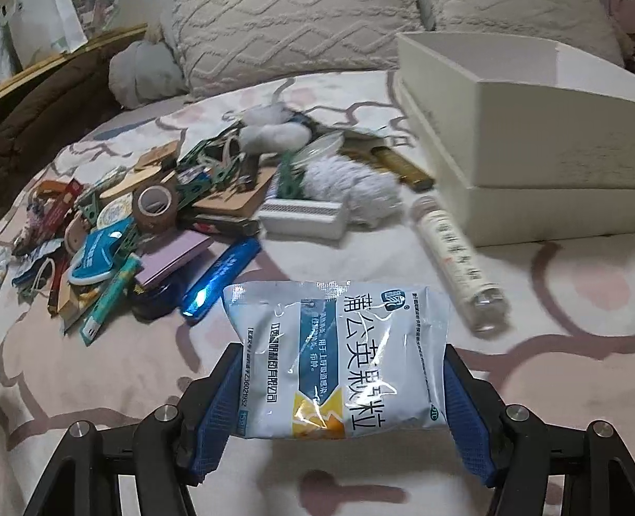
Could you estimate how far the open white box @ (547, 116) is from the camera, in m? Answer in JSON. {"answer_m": 0.134}
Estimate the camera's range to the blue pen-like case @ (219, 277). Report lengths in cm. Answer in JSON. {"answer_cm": 21.8}
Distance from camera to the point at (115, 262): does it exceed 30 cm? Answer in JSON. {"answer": false}
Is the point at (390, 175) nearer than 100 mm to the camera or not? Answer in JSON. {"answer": false}
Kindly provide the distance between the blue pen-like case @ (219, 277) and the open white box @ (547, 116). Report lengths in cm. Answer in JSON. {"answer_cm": 23.4}
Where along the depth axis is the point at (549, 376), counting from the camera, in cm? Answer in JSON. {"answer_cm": 11.8}
